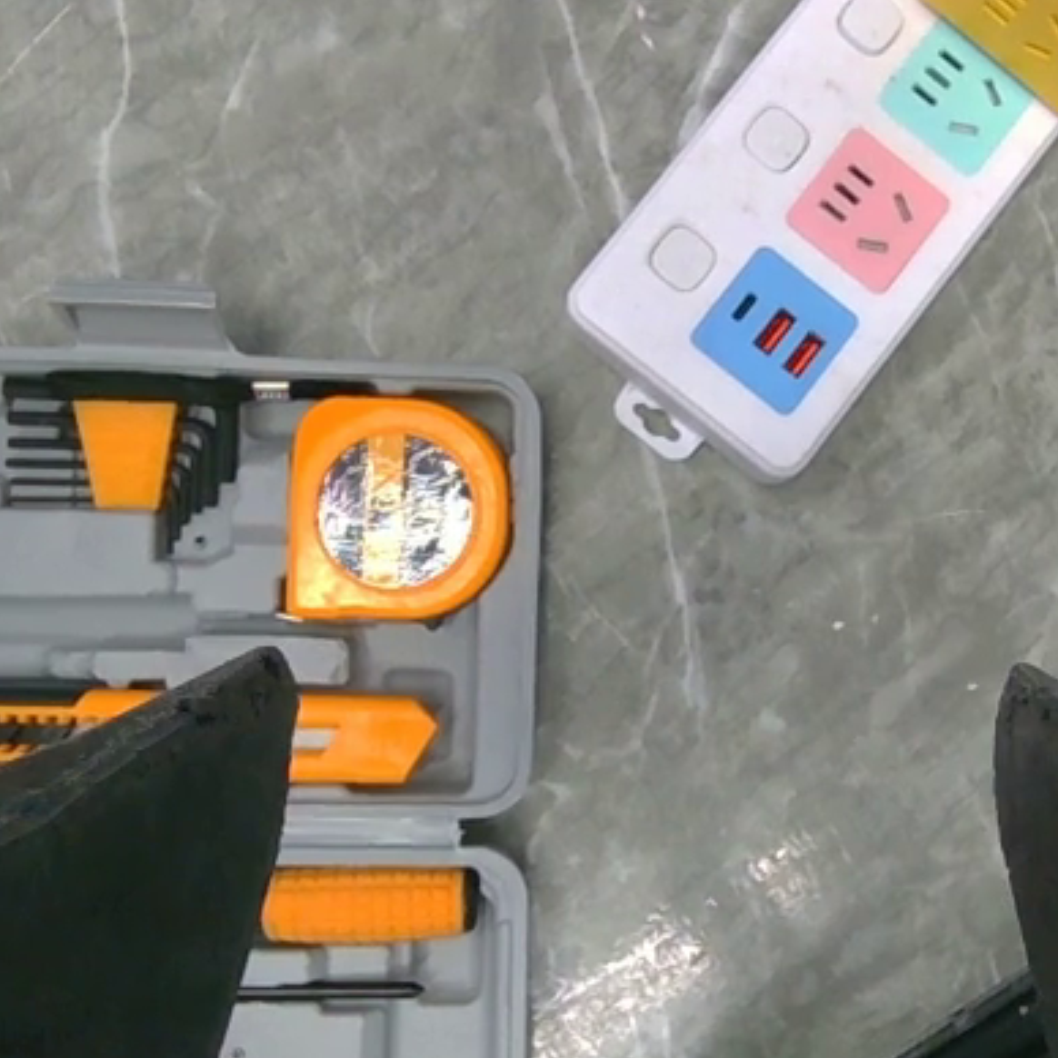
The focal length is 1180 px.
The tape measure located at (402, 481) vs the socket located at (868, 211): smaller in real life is the socket.
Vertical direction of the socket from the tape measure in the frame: up
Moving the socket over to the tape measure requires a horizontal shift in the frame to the left.
